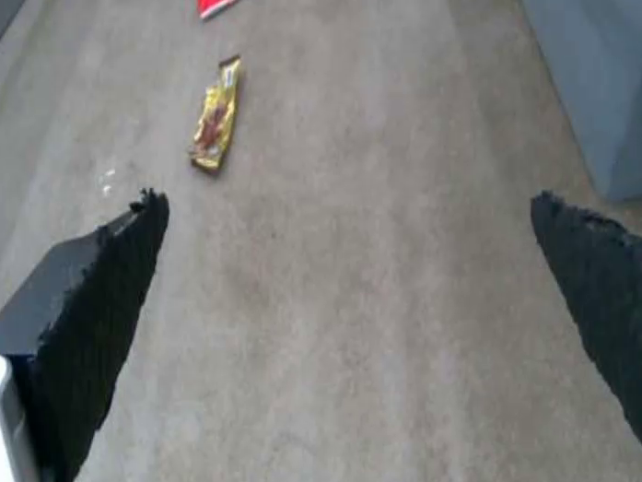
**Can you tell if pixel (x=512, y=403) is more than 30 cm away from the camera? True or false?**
True.

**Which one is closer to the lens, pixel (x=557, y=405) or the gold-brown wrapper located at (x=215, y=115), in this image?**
Pixel (x=557, y=405) is closer.

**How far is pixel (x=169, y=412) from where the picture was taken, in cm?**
Around 54.4 cm.

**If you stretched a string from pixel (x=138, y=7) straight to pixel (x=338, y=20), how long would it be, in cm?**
I get 51.8 cm.

